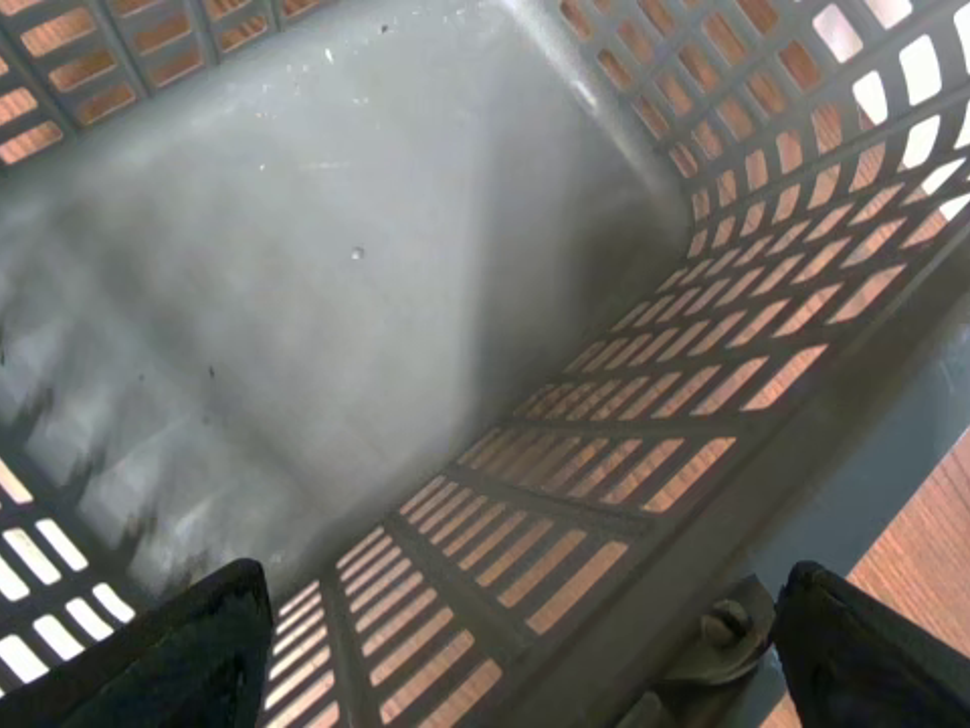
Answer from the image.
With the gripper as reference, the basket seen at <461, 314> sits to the left.
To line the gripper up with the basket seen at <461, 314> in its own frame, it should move 3.1 centimetres left and 6.2 centimetres down.
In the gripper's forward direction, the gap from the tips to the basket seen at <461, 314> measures 26.6 centimetres.
